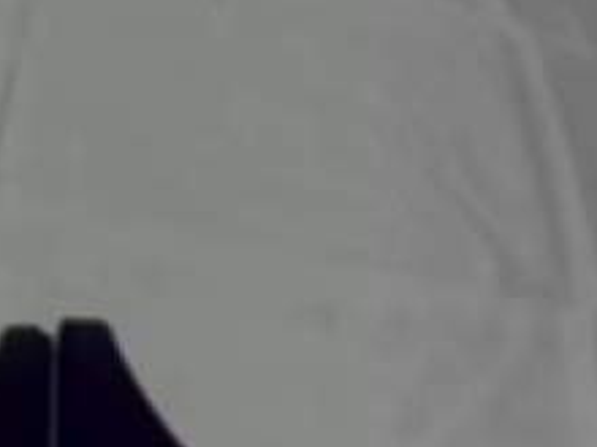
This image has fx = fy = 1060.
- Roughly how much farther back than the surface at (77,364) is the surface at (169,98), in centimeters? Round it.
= 28
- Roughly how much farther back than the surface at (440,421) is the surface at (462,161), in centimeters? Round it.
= 8
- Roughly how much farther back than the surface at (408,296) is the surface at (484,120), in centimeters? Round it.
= 8
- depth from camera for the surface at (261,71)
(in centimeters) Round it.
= 41
